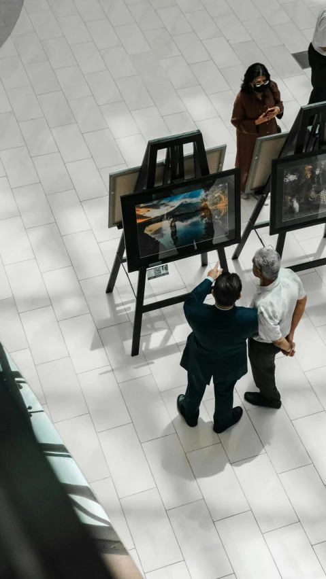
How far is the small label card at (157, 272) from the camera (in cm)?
511.3
